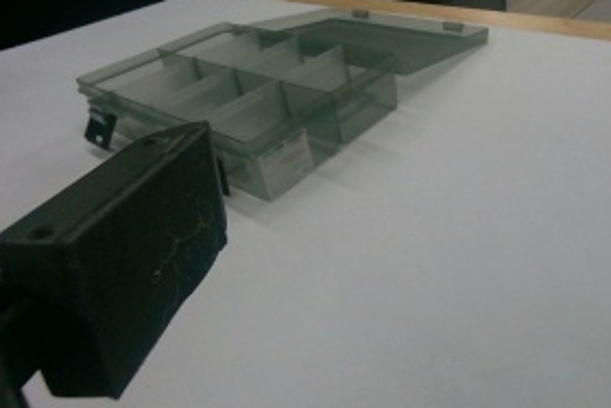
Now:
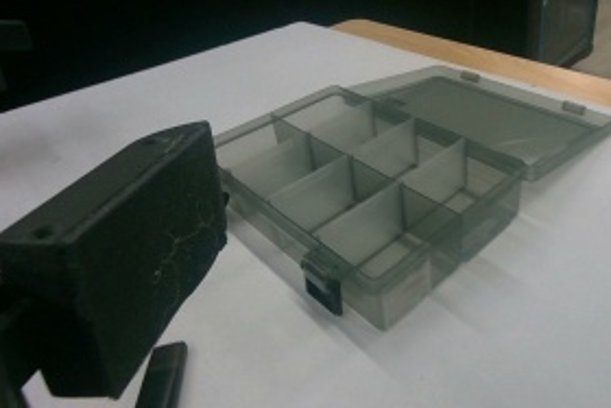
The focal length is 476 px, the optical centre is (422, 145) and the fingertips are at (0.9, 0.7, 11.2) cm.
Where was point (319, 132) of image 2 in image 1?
[205, 55]
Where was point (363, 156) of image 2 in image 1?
[247, 67]
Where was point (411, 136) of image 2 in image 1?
[297, 53]
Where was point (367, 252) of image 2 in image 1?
[251, 134]
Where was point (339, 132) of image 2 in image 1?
[226, 55]
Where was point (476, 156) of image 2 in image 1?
[356, 60]
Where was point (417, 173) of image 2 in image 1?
[297, 72]
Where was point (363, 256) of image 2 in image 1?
[245, 137]
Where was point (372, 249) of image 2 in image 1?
[255, 133]
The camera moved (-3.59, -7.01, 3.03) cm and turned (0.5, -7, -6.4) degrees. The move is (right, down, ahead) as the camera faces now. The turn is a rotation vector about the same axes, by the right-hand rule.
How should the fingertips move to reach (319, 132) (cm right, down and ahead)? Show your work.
Same point in image 1: (205, 55)
Lens distortion: small
Corrected for the turn = (205, 55) rotated by (-0.5, 7, 6.4) degrees = (282, 44)
Disparity in y = 44 - 132 = -88 px
Pixels from centre = 44 - 145 = -101 px
Depth = (focal length · move down - pixels from centre · move ahead) / disparity = (476 · (-7.01) - (-101) · 3.03) / (-88) = (-3336.76 - (-306.03)) / (-88) = -3030.73 / (-88) = 34.4 cm
Right of the camera = (x - centre x) · depth / focal length = (319 - 422) · 34.4 / 476 = -7.4 cm
Down from the camera = (y - centre y) · depth / focal length = (132 - 145) · 34.4 / 476 = -0.9 cm
From the fingertips = (right, down, depth) - fingertips = (-7.4, -0.9, 34.4) - (0.9, 0.7, 11.2) = (-8.3, -1.6, 23.2) cm
Is that point where the fingertips would close? no
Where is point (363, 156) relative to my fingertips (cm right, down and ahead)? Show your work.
Same point in image 1: (247, 67)
Lens distortion: small
Corrected for the turn = (247, 67) rotated by (-0.5, 7, 6.4) degrees = (320, 59)
Disparity in y = 59 - 156 = -97 px
Pixels from centre = 59 - 145 = -86 px
Depth = (focal length · move down - pixels from centre · move ahead) / disparity = (476 · (-7.01) - (-86) · 3.03) / (-97) = (-3336.76 - (-260.58)) / (-97) = -3076.18 / (-97) = 31.7 cm
Right of the camera = (x - centre x) · depth / focal length = (363 - 422) · 31.7 / 476 = -3.9 cm
Down from the camera = (y - centre y) · depth / focal length = (156 - 145) · 31.7 / 476 = 0.7 cm
From the fingertips = (right, down, depth) - fingertips = (-3.9, 0.7, 31.7) - (0.9, 0.7, 11.2) = (-4.8, 0.0, 20.5) cm
Is that point where the fingertips would close? no
